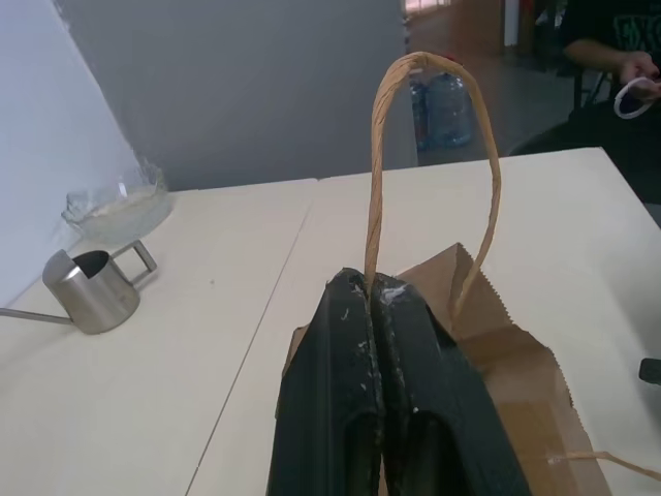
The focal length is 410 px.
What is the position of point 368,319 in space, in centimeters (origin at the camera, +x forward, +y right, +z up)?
(7.2, 0.7, -1.2)

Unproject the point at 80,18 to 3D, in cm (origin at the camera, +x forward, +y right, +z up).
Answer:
(66.0, -41.3, 39.0)

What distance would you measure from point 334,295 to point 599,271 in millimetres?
373

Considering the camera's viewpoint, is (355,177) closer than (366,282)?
No

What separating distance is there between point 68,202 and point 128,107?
0.716ft

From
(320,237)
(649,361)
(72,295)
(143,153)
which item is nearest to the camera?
(649,361)

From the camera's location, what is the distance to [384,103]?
94 mm

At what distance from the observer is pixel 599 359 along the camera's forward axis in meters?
0.30

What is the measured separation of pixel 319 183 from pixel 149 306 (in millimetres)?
302

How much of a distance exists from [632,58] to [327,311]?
3.638 feet

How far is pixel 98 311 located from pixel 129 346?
0.179 ft

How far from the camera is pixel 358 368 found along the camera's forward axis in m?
0.06

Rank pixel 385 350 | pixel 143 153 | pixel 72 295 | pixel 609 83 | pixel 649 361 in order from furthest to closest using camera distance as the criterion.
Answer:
pixel 609 83 > pixel 143 153 > pixel 72 295 > pixel 649 361 > pixel 385 350

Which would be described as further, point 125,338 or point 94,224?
point 94,224

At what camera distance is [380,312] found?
2.93 inches

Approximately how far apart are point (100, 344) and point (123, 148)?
47.0 cm

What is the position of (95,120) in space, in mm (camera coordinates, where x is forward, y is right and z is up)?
(714, -417, 237)

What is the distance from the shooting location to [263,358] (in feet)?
1.23

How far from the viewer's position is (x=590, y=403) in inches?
10.72

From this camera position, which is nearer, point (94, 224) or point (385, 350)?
point (385, 350)

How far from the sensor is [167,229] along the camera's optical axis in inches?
24.78

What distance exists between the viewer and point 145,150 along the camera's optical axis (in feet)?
2.61

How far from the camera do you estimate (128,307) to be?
47.0cm
